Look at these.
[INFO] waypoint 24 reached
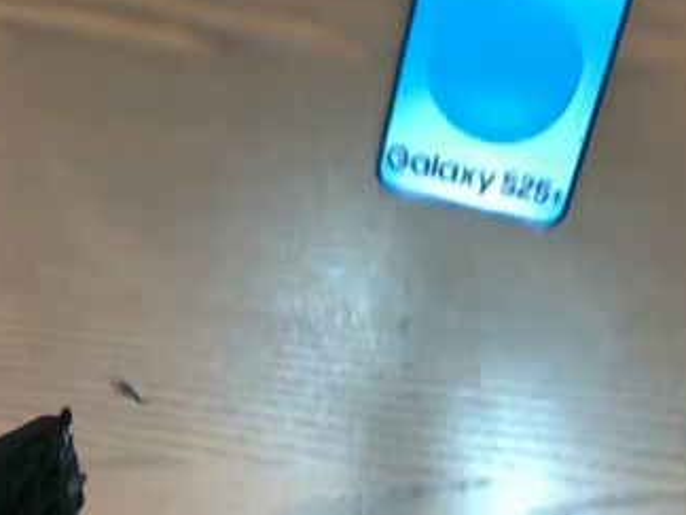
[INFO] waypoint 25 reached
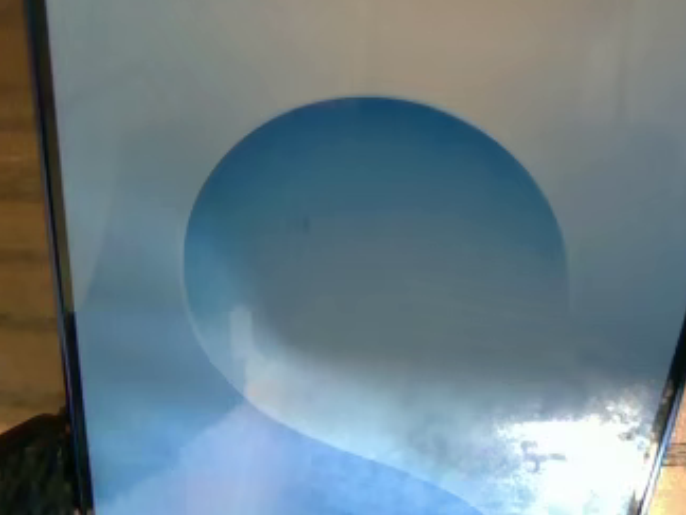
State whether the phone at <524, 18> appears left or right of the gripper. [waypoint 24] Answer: right
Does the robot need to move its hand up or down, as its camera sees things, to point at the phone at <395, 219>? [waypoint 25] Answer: up
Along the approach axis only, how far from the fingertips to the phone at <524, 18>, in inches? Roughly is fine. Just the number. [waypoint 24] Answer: 7
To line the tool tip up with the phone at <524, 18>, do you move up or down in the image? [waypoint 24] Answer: up
